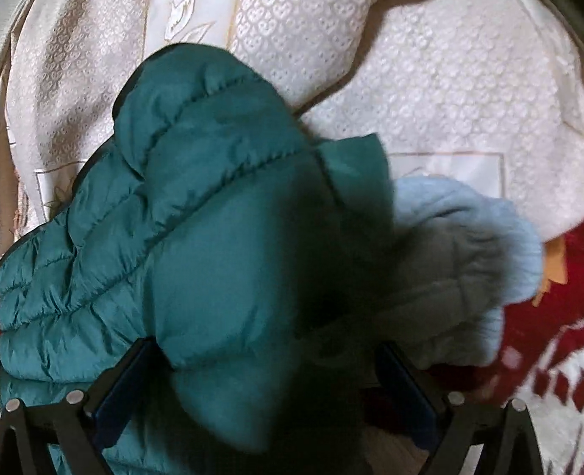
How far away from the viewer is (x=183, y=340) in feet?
0.279

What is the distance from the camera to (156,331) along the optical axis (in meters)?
0.093

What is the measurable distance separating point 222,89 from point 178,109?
0.067 ft

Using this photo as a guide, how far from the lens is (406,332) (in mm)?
100

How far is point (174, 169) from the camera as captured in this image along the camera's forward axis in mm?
90

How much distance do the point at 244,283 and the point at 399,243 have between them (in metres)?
0.078

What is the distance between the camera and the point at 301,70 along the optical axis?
145mm

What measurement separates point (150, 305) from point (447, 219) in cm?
14.1

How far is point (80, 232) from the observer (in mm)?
123

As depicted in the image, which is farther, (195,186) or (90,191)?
(90,191)

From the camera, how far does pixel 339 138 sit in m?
0.177

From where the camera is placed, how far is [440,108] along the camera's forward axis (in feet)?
0.498

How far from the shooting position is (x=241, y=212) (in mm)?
83

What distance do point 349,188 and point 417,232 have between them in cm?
4.1

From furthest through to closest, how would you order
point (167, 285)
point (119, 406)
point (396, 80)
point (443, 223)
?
point (396, 80) > point (443, 223) > point (167, 285) > point (119, 406)

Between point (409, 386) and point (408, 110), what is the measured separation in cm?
17.2

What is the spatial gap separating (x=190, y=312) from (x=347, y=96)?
0.168 meters

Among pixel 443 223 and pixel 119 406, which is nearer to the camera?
pixel 119 406

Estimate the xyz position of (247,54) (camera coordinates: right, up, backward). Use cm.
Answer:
(-2.6, 12.6, -14.4)

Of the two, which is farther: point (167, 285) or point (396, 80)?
point (396, 80)

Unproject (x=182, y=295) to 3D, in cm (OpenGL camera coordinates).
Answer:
(-3.9, -2.0, -8.5)

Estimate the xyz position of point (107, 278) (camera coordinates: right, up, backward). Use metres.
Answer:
(-0.091, -0.018, -0.105)

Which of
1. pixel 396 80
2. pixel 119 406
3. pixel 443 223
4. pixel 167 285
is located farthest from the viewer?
pixel 396 80
